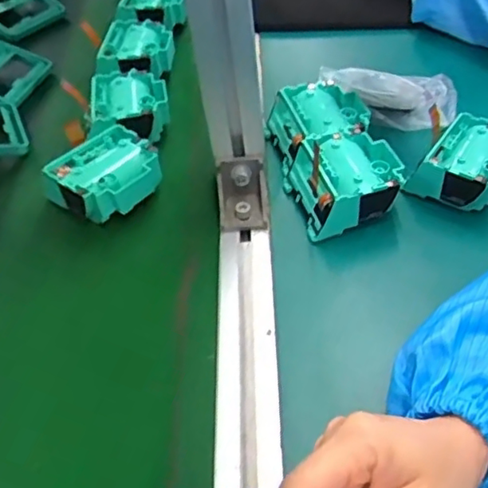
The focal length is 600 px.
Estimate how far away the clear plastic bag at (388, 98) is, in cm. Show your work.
Endpoints: (318, 80), (455, 90)
True span ~ 12.8 cm
Span in pixels = sqrt((455 - 318)**2 + (90 - 80)**2) = 137 px
Distance = focal length * true span / span in pixels = 600 * 12.8 / 137 = 56.1 cm
